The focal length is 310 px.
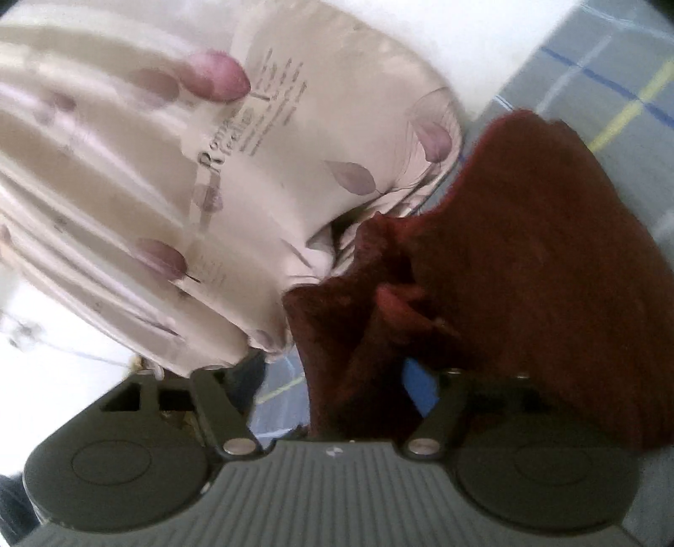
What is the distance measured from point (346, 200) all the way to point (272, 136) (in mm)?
158

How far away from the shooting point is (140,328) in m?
1.15

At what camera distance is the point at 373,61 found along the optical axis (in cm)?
36.1

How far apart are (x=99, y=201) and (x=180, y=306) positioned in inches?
14.34

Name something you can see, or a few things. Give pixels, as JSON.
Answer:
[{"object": "garment", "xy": [527, 261]}]

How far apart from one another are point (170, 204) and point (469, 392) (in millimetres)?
673

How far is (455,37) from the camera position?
31.1 centimetres

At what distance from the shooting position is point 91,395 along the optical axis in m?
1.33

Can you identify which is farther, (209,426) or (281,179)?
(281,179)

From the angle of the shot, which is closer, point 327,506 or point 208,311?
point 327,506

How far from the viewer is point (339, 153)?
47.1cm

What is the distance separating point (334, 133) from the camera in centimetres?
45.3

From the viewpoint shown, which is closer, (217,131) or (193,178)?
(217,131)

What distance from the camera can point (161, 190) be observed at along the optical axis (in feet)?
1.86

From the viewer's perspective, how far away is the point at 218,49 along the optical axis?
0.36 m

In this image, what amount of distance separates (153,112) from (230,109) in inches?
5.64

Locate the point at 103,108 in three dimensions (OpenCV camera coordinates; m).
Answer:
(-0.435, -0.331, 0.408)

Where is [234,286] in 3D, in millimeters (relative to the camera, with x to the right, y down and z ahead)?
(-216, 9, 667)
